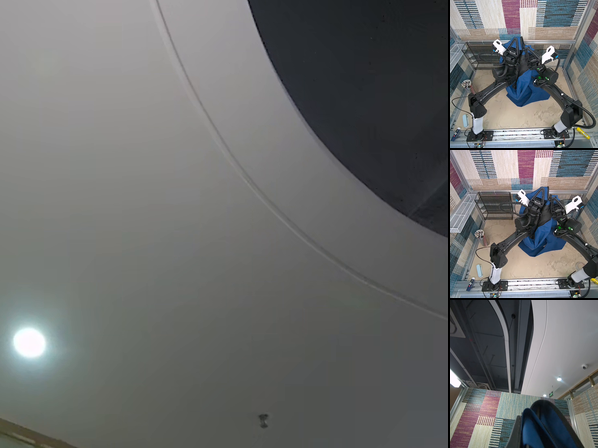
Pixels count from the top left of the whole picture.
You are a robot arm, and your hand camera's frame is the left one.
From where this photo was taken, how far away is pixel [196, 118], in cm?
About 160.8 cm

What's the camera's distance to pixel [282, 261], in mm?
About 1971 mm

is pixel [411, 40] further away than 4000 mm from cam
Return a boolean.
False

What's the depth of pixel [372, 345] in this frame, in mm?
About 2253 mm

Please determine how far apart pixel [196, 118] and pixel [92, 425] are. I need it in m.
About 1.558 m

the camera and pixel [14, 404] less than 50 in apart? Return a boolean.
False

